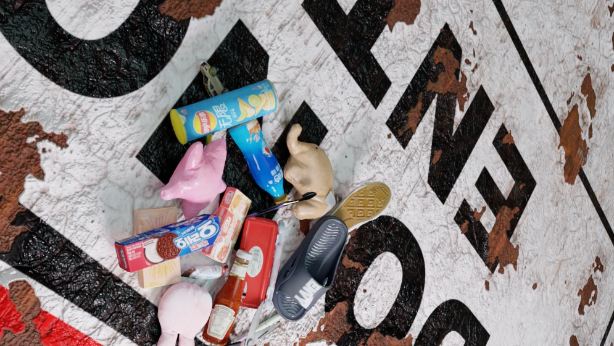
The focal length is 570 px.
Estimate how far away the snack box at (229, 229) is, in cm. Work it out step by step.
Opposite edges: (240, 191), (212, 259)
Physical span across the line of sight: about 15.7 cm
Span in pixels = sqrt((240 - 212)^2 + (259 - 191)^2) = 74 px
Depth = focal length * physical span / span in pixels = 570 * 15.7 / 74 = 120.9 cm
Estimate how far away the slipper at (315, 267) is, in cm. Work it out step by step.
Opposite edges: (345, 223), (277, 313)
Physical span across the line of sight: about 25.7 cm
Span in pixels = sqrt((345 - 277)^2 + (313 - 223)^2) = 113 px
Depth = focal length * physical span / span in pixels = 570 * 25.7 / 113 = 129.6 cm
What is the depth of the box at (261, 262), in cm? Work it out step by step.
Opposite edges: (266, 218), (250, 308)
Physical span across the line of sight: about 20.4 cm
Span in pixels = sqrt((266 - 250)^2 + (308 - 218)^2) = 91 px
Depth = focal length * physical span / span in pixels = 570 * 20.4 / 91 = 127.8 cm
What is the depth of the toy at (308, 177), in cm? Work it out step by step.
Opposite edges: (295, 123), (318, 218)
Physical span across the line of sight: about 22.5 cm
Span in pixels = sqrt((318 - 295)^2 + (218 - 123)^2) = 98 px
Depth = focal length * physical span / span in pixels = 570 * 22.5 / 98 = 130.9 cm
